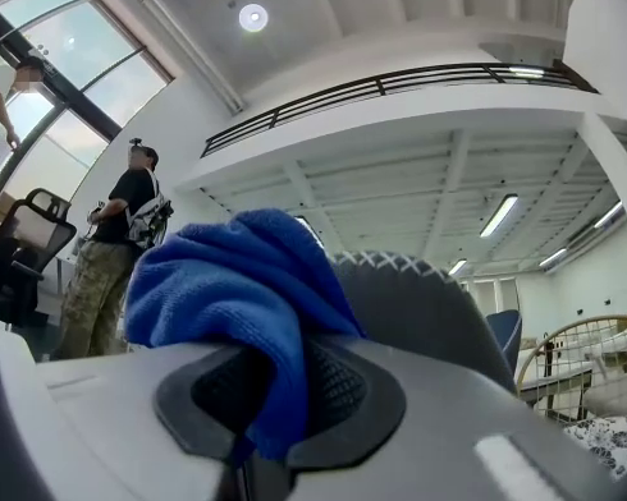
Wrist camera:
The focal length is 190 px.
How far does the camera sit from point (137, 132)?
6.0 ft.
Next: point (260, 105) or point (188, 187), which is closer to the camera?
Point (188, 187).
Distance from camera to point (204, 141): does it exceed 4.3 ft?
Yes.
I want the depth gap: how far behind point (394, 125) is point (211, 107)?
5.1 ft.
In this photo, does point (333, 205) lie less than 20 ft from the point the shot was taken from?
Yes.
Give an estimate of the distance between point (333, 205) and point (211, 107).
10.6 ft.
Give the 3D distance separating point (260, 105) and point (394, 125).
9.9 ft.
